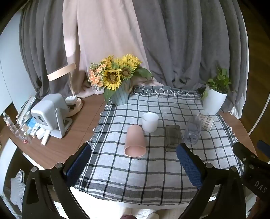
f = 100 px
What's the camera's distance to the patterned paper cup at (206, 121), in centimeters?
=> roughly 38 centimetres
Determine whether the white cup at (150, 122) is wider than 4 centimetres.
=> yes
In terms of distance to the camera, which is greater: the pink cup at (135, 141) or the smoky grey tumbler at (173, 137)?
=> the smoky grey tumbler
Taking depth into account, what's the distance between the smoky grey tumbler at (173, 137) and the checked cloth at (135, 172), in centimeters?
=> roughly 20 centimetres
What's the straight distance from the patterned paper cup at (206, 121) over to the white cup at (150, 122), in centimeters?
=> roughly 26 centimetres
Find the depth of the green plant at (215, 96). I need it in centimeters.
=> roughly 40 centimetres
